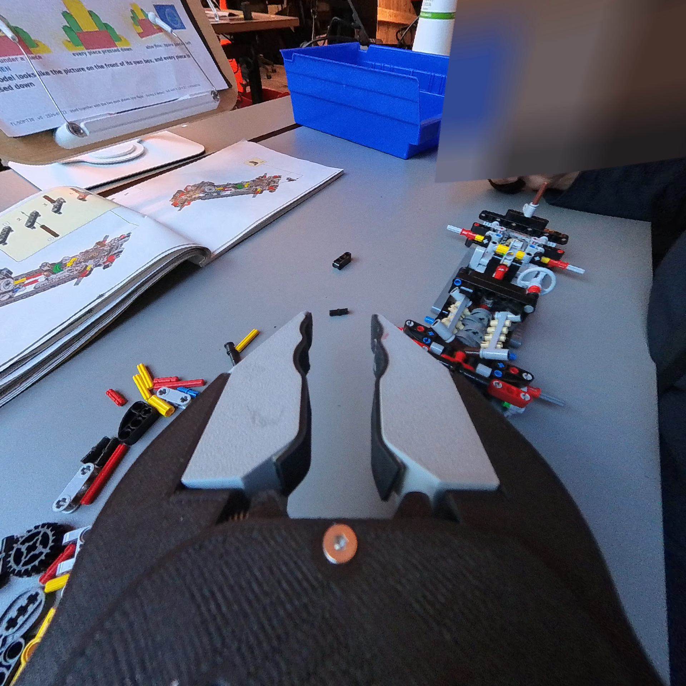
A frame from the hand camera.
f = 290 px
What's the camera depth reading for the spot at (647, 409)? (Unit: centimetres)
Around 19.9 cm.
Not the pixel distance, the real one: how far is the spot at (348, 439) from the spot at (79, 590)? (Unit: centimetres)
Around 14.1 cm.
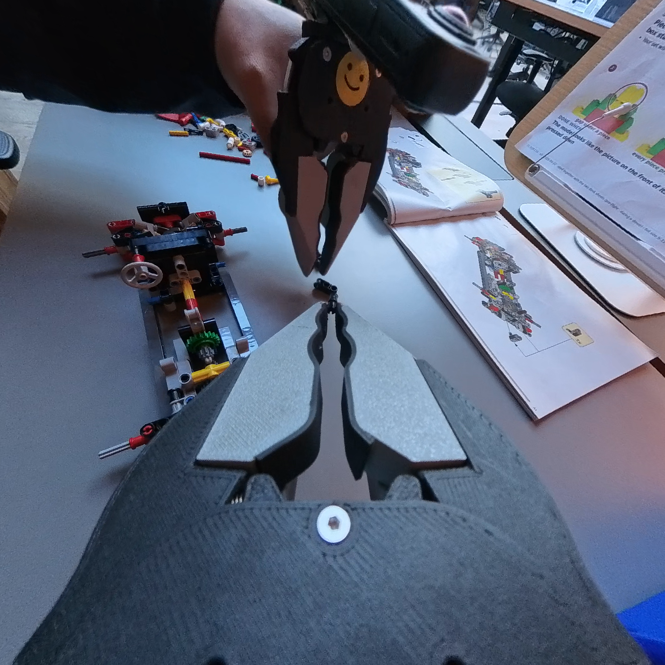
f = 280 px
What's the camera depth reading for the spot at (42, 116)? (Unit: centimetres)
Around 34.6 cm.
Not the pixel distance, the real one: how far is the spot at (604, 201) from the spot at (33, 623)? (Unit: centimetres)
Around 54.7 cm.
